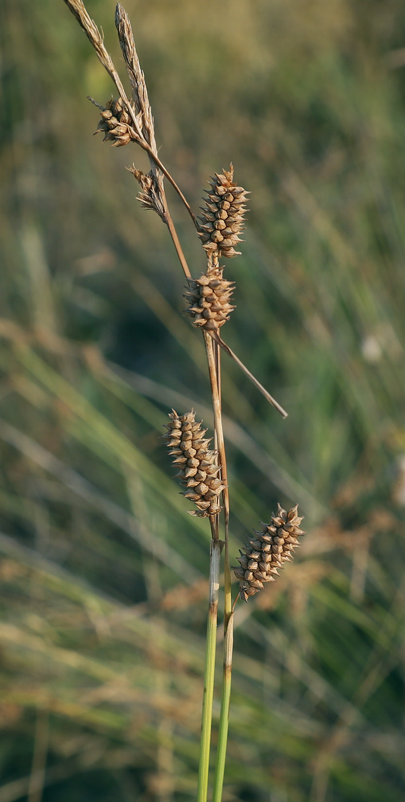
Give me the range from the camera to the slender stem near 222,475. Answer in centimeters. 11.6
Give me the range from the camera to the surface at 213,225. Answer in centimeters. 10.7
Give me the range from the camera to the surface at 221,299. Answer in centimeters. 10.5
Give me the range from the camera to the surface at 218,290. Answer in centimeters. 10.5
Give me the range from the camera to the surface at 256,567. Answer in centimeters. 11.0
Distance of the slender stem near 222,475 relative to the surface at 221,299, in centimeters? 3.0
